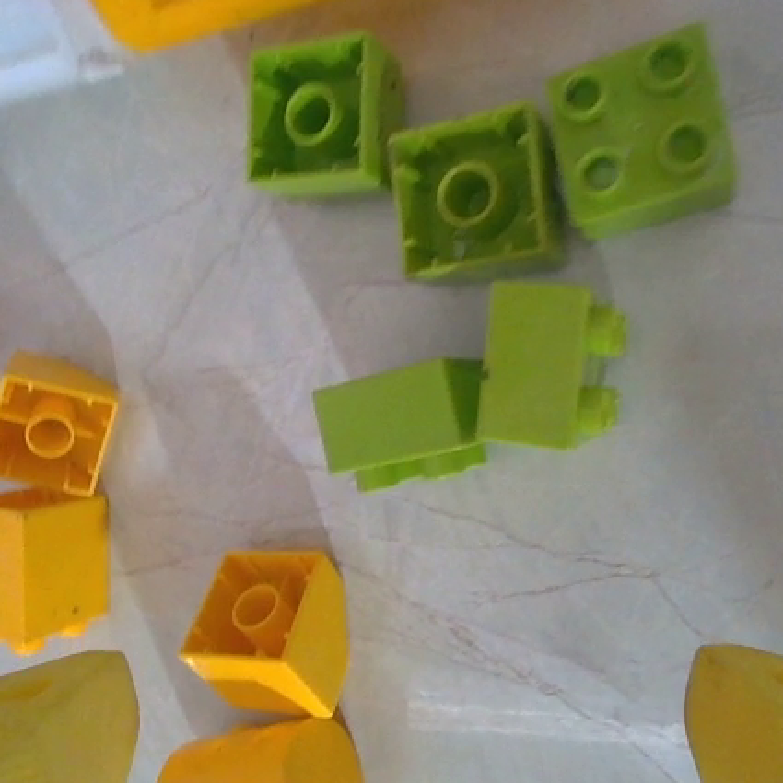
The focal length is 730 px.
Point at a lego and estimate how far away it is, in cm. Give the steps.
Pixel: (640, 104)
Edge pixels: (555, 154), (726, 111)
Apparent size = sqrt((726 - 555)^2 + (154 - 111)^2) = 176 px
Actual size ≈ 3.2 cm
Depth = focal length * actual size / apparent size = 730 * 3.2 / 176 = 13.3 cm
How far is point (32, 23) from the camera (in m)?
0.178
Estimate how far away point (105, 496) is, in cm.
22.7
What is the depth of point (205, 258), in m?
0.208
